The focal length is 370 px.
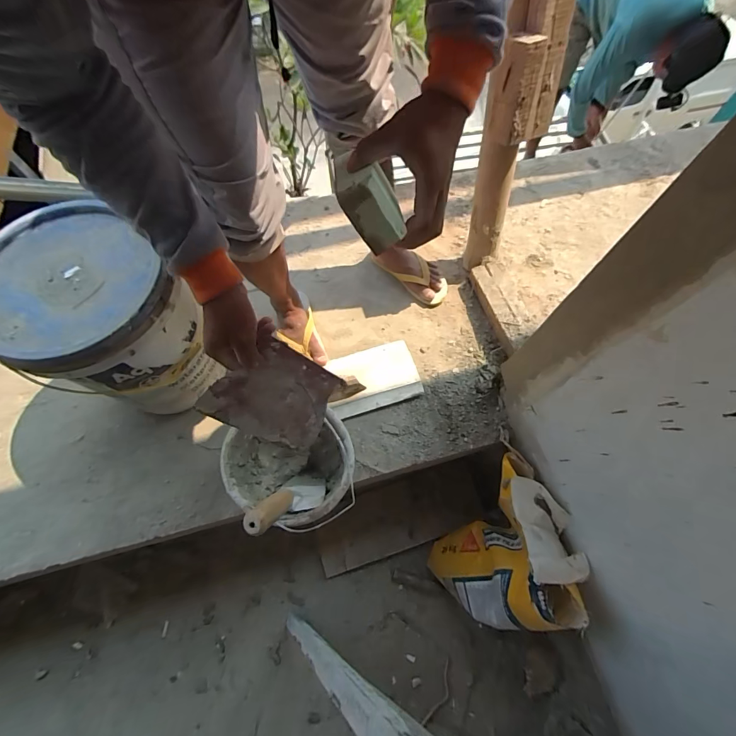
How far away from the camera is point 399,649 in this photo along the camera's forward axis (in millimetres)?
999

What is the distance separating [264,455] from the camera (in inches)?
30.57

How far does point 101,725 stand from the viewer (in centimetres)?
98.1

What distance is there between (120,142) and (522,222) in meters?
1.08

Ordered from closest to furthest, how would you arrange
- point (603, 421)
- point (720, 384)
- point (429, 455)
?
1. point (720, 384)
2. point (603, 421)
3. point (429, 455)

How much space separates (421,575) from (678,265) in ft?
3.24

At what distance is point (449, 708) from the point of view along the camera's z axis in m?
0.95

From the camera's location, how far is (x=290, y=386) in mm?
487

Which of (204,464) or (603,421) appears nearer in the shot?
(603,421)

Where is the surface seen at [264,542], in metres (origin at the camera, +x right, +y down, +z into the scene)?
(-0.320, 0.538, 1.130)

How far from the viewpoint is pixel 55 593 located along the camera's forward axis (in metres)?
1.06

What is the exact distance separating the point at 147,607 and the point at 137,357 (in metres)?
0.83

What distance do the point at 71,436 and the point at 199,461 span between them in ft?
1.05

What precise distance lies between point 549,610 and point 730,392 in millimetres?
476

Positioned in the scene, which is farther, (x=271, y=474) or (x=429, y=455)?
(x=429, y=455)

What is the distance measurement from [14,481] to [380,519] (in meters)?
0.91

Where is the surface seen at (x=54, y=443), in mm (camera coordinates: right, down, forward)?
(-742, 178, 866)

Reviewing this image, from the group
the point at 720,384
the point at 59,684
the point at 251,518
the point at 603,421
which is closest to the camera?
the point at 720,384

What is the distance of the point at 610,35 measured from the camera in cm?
152.7

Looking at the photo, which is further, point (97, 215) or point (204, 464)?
point (204, 464)

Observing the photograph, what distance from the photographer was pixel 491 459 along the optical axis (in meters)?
1.11

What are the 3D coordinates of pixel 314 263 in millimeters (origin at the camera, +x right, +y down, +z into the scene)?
(-154, -301, 1055)

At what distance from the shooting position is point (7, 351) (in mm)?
537
